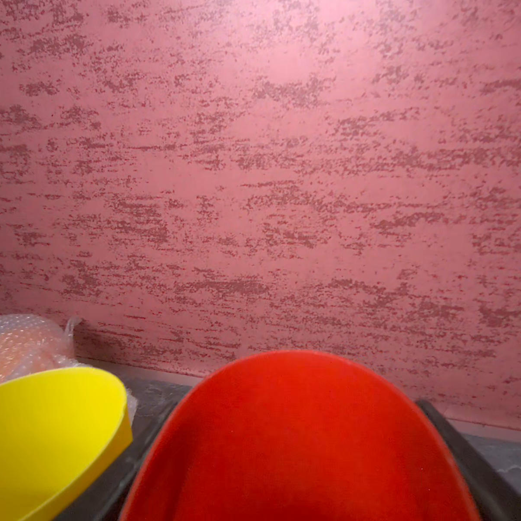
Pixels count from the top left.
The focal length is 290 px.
**Question:** If this image were projected onto a see-through screen, is the bubble wrap at pixel [18, 344] on the left or right for viewers behind the screen?
**Answer:** right

**Question:** If you had to point to where the yellow container at pixel [9, 453] is, would you point left or right of centre?
**Answer:** left

